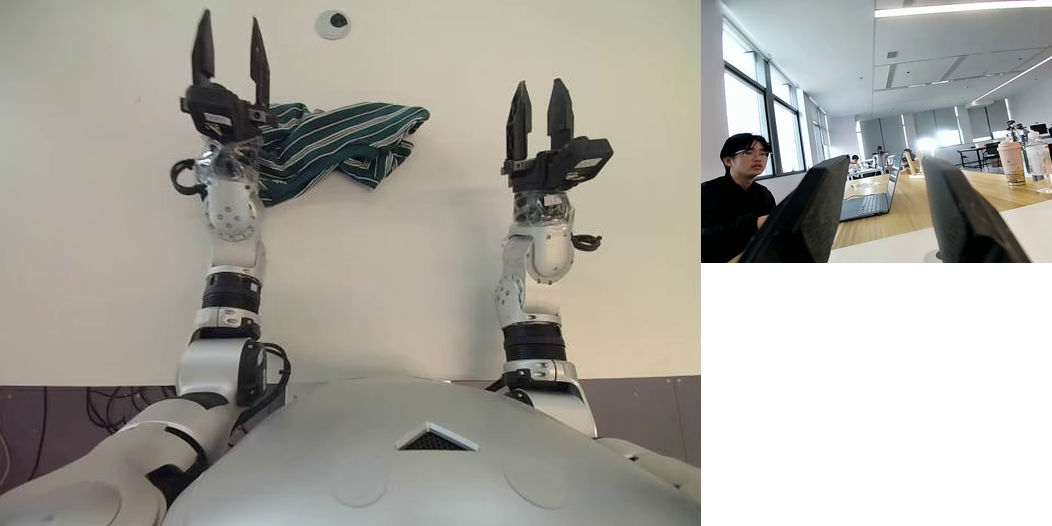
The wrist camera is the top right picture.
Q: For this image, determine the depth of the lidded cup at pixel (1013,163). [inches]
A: It's 23.1 inches away.
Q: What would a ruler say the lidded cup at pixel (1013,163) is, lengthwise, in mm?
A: Probably 161 millimeters.
